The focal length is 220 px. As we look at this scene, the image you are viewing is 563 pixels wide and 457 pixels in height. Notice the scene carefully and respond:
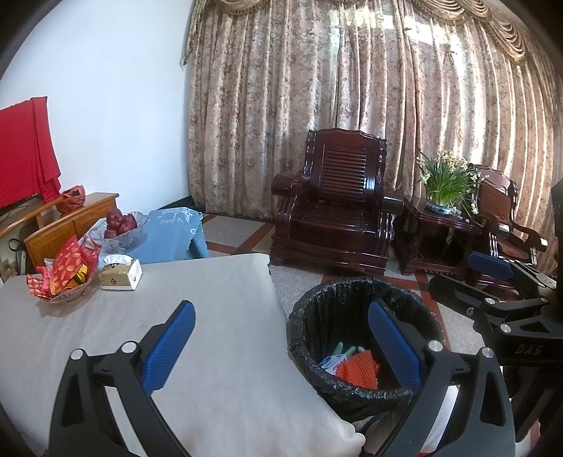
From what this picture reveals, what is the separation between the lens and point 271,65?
1.639 metres

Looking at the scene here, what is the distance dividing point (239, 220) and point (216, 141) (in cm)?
90.6

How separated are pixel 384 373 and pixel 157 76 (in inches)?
112.61

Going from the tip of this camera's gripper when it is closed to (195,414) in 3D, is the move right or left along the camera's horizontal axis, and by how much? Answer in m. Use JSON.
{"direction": "left", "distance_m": 0.132}

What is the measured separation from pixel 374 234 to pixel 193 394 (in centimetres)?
122.9

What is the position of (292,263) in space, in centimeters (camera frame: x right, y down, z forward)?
(7.6, 17.2, 156.4)

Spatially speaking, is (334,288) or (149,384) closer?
(149,384)

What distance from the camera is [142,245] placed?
2.277 feet

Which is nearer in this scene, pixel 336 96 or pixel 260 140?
pixel 336 96

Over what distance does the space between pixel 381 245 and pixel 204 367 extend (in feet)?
3.910

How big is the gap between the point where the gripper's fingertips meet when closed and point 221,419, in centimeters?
27.1

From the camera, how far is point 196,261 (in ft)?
2.056

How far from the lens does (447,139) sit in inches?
55.82

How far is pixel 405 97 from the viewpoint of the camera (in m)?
1.406

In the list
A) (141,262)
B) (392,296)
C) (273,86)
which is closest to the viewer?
(392,296)

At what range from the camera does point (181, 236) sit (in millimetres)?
863

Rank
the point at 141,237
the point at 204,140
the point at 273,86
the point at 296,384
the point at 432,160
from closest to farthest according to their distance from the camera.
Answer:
the point at 296,384 < the point at 141,237 < the point at 432,160 < the point at 273,86 < the point at 204,140

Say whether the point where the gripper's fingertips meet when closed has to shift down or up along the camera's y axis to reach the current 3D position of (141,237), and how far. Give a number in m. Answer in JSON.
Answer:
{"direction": "up", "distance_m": 0.044}

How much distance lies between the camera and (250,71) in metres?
1.700

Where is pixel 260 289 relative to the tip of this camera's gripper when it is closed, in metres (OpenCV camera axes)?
(-0.053, 0.090, 0.400)

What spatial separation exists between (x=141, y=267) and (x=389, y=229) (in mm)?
1287

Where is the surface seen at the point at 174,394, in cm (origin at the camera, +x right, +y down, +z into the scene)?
(-17.7, 25.6, 25.4)

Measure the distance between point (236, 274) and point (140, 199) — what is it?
193.8 cm

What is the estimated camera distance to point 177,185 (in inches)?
93.70

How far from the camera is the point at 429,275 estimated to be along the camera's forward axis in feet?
4.577

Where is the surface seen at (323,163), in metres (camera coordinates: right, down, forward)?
(0.362, -0.649, 1.756)

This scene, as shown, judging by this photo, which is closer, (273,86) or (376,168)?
(376,168)
